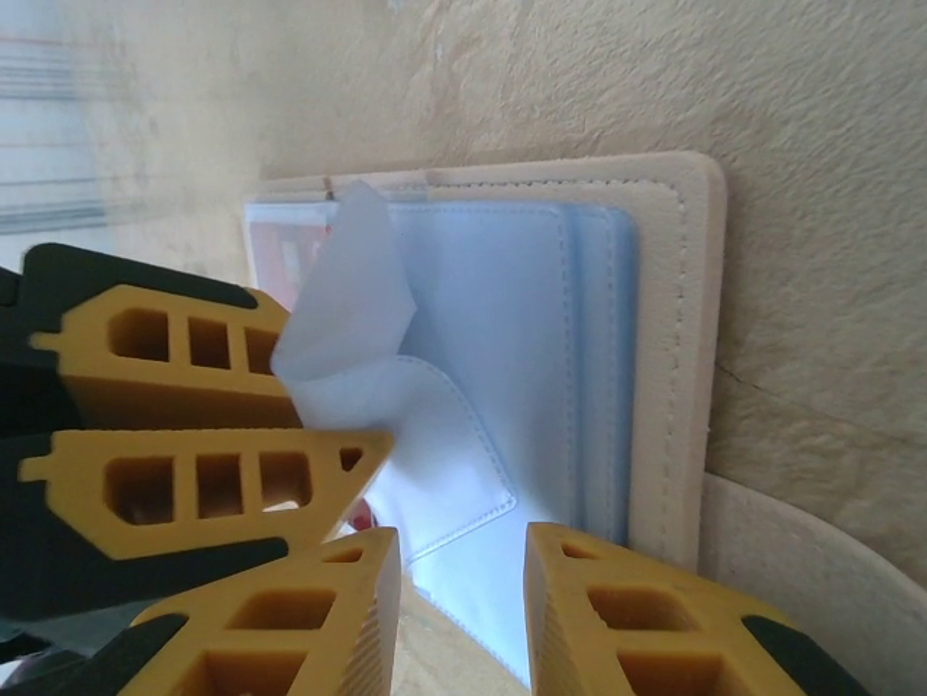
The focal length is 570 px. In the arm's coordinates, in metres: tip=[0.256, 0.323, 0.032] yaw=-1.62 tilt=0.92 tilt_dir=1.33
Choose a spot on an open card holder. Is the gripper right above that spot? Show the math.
Open card holder: at (681, 334)
Where the gripper would land: (532, 516)
Gap right in the picture ~ 0.023 m
Gap up in the picture ~ 0.039 m
Picture right, in the arm's axes = (cos(yaw), sin(yaw)) = (cos(-1.62), sin(-1.62)) = (-0.049, -0.999)
Picture up, in the arm's axes = (-sin(yaw), cos(yaw)) = (0.999, -0.049)
Move = gap right * picture right + gap up * picture up = 0.023 * (-0.049, -0.999) + 0.039 * (0.999, -0.049) = (0.038, -0.025) m
Target = tip + move = (0.256, 0.323) + (0.038, -0.025) = (0.294, 0.298) m
Distance to move = sqrt(0.038**2 + (-0.025)**2) = 0.045 m
Lined up (within 0.02 m)? 0.045 >= 0.02, so no
